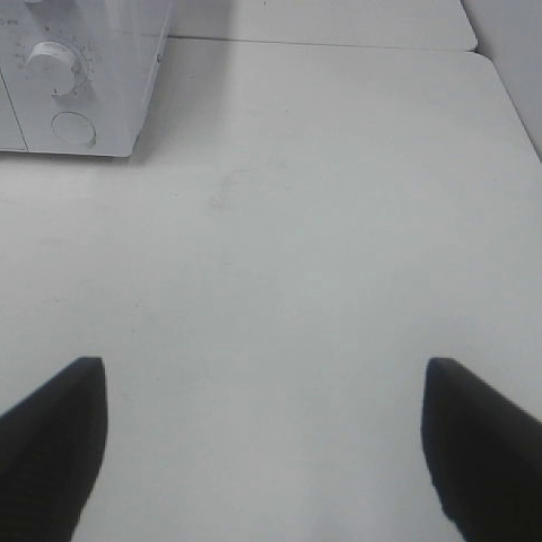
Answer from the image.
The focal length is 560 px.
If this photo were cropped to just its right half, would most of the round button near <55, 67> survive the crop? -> no
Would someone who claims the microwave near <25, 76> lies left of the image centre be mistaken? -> no
